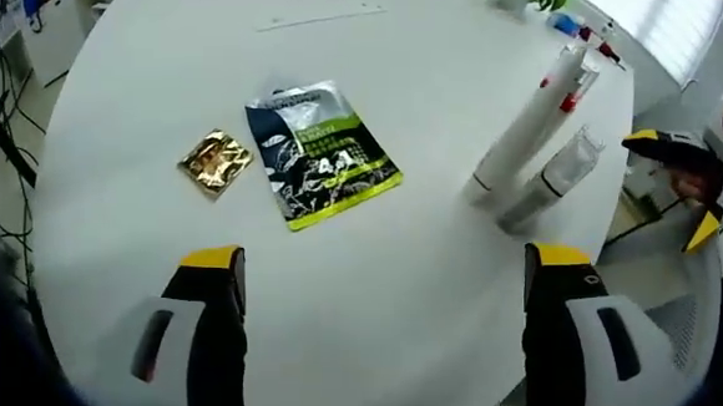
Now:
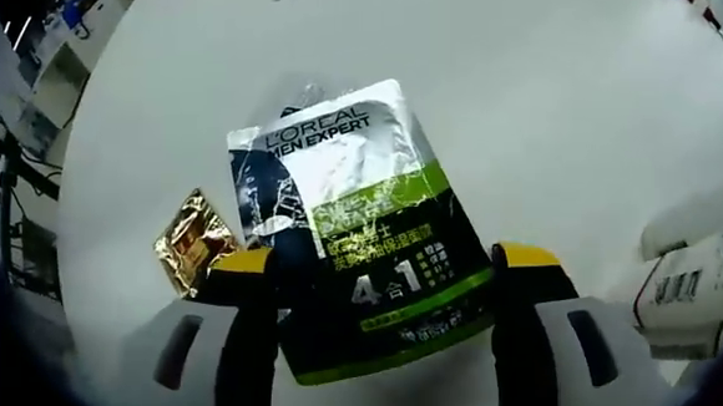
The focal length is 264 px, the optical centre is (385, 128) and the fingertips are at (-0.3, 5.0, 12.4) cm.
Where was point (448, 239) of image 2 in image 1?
[362, 143]
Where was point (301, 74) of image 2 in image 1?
[278, 76]
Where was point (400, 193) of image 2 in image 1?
[338, 125]
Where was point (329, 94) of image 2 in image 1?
[298, 85]
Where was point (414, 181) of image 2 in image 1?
[345, 120]
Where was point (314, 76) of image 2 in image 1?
[288, 78]
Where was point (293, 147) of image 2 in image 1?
[282, 106]
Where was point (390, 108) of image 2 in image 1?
[331, 93]
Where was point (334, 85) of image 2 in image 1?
[300, 82]
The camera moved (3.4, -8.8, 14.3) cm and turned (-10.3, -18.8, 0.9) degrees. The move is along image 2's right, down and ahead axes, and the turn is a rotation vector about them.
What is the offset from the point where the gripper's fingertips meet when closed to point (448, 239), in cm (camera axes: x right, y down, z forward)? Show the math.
In image 1: (362, 143)
Lens distortion: small
Corrected for the turn = (362, 143) rotated by (10.3, 18.8, -0.9) degrees = (450, 94)
Parallax in y = 94 − 239 = -145 px
Pixels from centre = 94 − 128 = -34 px
Depth = (focal length × move down − pixels from centre × move ahead) / parallax = (264 × (-8.8) − (-34) × 14.3) / (-145) = (-2323.2 − (-486.2)) / (-145) = -1837 / (-145) = 12.7 cm
Right of the camera ≈ 3.3 cm
Down from the camera ≈ 5.8 cm
Offset = (right, down, depth) − fingertips = (3.3, 5.8, 12.7) − (-0.3, 5.0, 12.4) = (3.6, 0.8, 0.3) cm
Between the fingers? maybe
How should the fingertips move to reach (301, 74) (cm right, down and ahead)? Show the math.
In image 1: (278, 76)
Lens distortion: too large to triangulate
Depth by eye ≈ 18.9 cm
Right of the camera ≈ -6.4 cm
Down from the camera ≈ -4.1 cm
Offset = (right, down, depth) − fingertips = (-6.4, -4.1, 18.9) − (-0.3, 5.0, 12.4) = (-6.1, -9.1, 6.5) cm
Between the fingers? no
